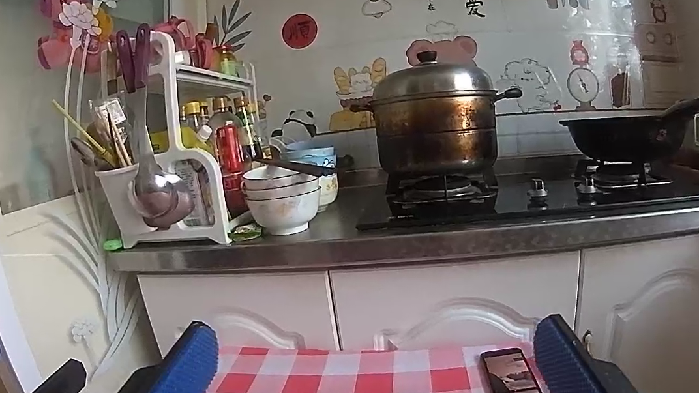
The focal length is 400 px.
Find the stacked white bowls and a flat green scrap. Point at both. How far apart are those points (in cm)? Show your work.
Stacked white bowls: pixel (282, 195), depth: about 62.2 cm
Flat green scrap: pixel (112, 244), depth: about 64.8 cm
Difference in the image plane: about 36.9 cm
Depth difference = 64.8 - 62.2 = 2.6 cm
Distance = sqrt(difference in the image plane^2 + depth difference^2) = sqrt(36.9^2 + 2.6^2) = 37.0 cm
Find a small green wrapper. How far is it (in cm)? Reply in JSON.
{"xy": [244, 233], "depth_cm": 64.2}
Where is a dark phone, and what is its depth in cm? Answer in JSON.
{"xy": [511, 379], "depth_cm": 50.5}
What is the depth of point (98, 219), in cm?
67.7
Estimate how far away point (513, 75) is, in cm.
101.9
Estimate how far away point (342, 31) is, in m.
1.044
